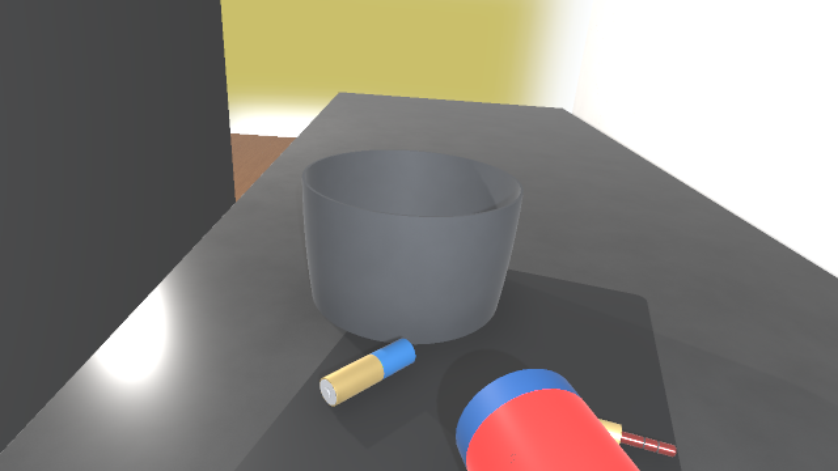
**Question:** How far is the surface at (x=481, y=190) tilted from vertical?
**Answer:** 2 degrees.

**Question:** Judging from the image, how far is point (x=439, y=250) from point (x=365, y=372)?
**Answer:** 90 mm.

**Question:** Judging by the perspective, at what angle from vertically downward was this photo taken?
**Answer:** 67 degrees.

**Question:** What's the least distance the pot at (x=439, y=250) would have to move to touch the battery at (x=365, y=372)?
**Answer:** 13 mm.

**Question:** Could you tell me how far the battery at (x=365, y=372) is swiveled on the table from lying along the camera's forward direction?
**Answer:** 43 degrees.

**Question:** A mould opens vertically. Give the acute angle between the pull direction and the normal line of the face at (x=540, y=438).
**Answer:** 24 degrees.

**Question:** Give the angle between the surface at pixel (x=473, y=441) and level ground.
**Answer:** 74 degrees.

